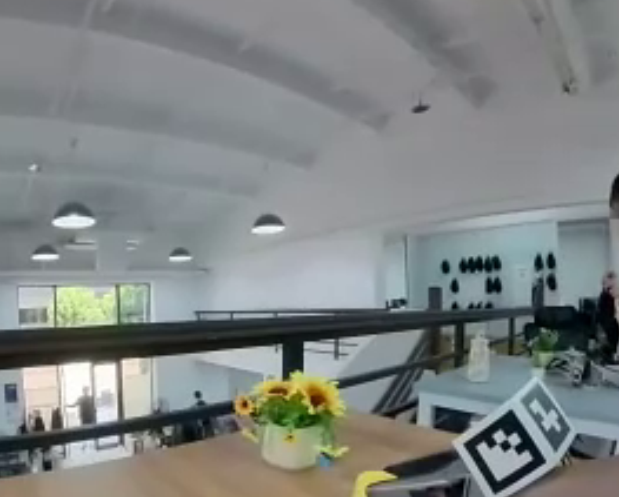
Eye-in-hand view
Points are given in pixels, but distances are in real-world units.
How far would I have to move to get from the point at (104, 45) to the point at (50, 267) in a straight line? ~13 ft.
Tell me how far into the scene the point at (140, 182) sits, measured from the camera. ~17 ft.
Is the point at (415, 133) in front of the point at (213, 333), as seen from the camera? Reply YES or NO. NO.
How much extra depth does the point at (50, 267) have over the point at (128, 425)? ~15 ft.
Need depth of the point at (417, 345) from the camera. ~16 ft.
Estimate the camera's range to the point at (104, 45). ~10 ft.
